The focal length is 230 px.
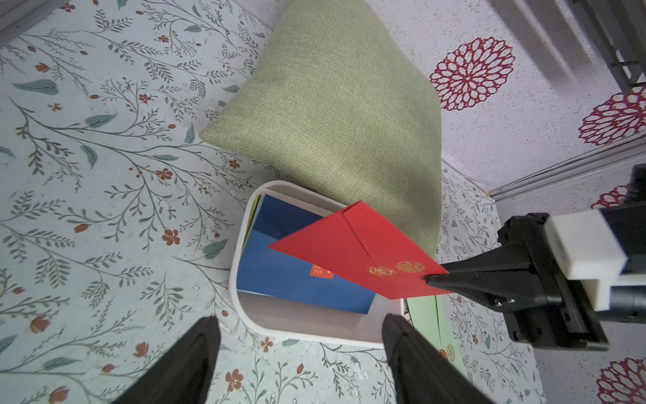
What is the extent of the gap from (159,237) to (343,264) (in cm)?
20.6

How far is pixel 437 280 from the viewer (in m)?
0.193

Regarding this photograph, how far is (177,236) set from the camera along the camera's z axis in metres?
0.266

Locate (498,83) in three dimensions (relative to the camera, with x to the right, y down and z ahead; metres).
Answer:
(0.445, -0.254, 0.525)

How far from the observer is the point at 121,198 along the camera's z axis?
0.824 ft

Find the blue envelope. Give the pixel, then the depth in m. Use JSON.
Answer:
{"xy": [286, 276], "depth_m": 0.267}

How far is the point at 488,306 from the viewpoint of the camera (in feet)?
0.627

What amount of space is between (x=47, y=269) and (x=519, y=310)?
412 millimetres

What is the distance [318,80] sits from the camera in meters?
0.282

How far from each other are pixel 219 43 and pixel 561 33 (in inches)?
25.41

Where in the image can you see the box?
[307, 331]

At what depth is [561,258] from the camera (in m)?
0.164

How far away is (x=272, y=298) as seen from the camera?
278 millimetres

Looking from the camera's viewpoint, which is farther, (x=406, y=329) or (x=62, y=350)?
(x=62, y=350)

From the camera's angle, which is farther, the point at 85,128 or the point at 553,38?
the point at 553,38

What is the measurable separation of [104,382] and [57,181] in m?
0.188

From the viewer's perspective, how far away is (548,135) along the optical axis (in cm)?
60.6

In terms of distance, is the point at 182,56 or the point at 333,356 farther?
the point at 182,56

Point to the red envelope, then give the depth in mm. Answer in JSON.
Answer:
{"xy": [349, 252], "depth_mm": 193}

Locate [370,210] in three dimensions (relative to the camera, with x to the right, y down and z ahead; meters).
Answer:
(0.040, 0.006, 0.143)
